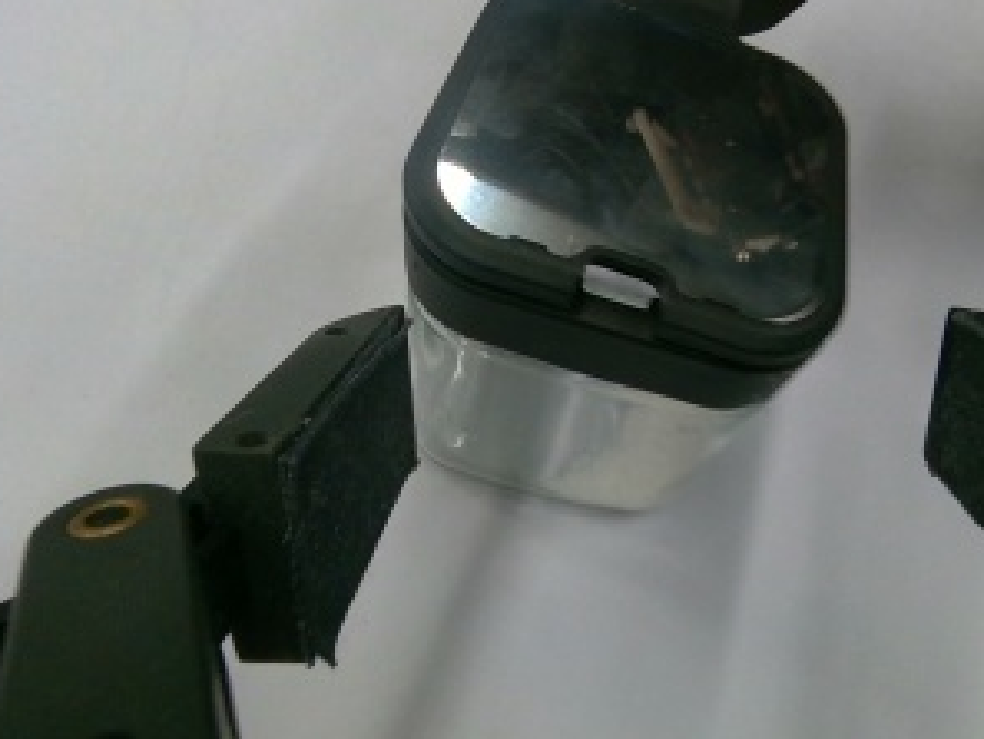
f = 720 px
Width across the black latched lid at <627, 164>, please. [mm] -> 74 mm
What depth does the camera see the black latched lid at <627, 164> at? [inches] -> 4.9 in
